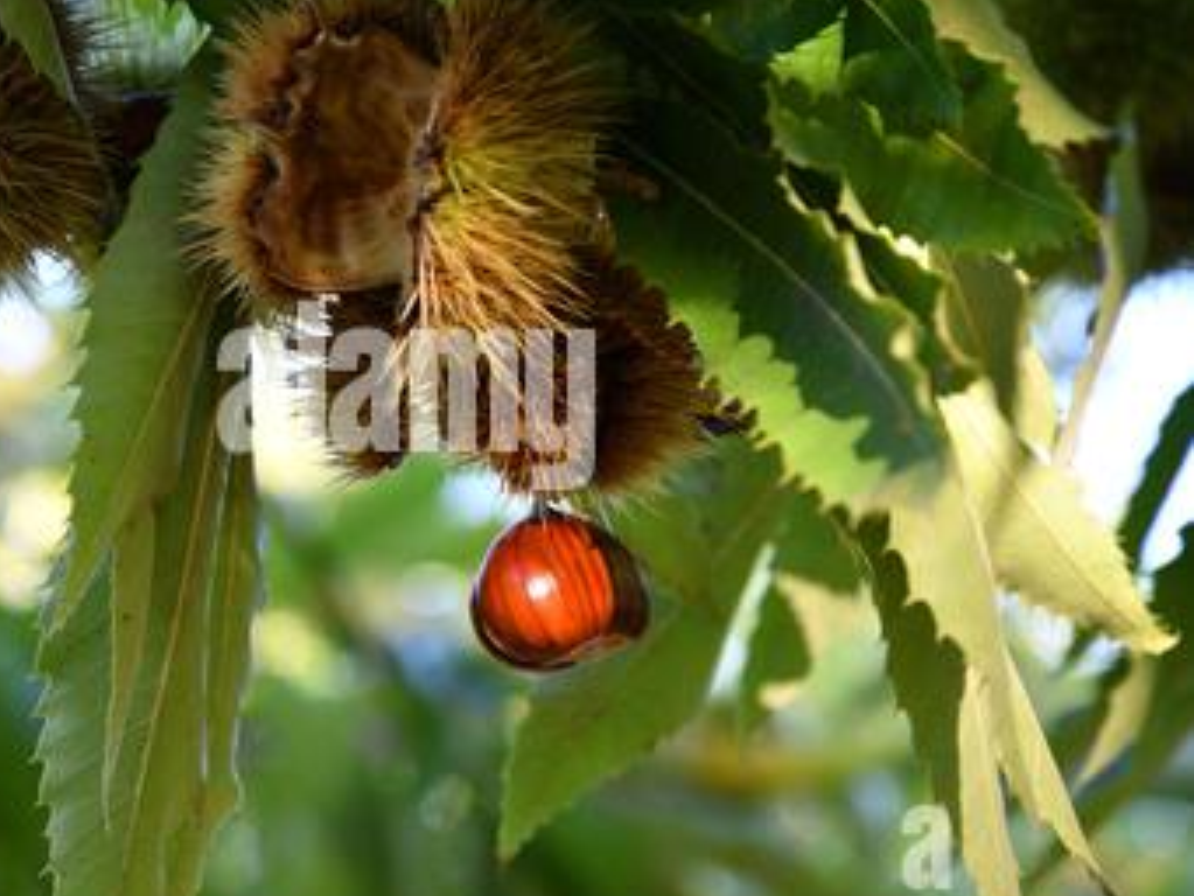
The distance from the camera to the hanging chestnut is 65 cm.
The depth of the spiky chestnut burr near (411,152) is 59 cm.
The camera is separated from the yellowing leaf near (1045,530) by 62 cm.
The image puts the green serrated leaf near (141,348) at a depth of 62 cm.
The distance between the lens and the point at (467,47) is 60 cm.
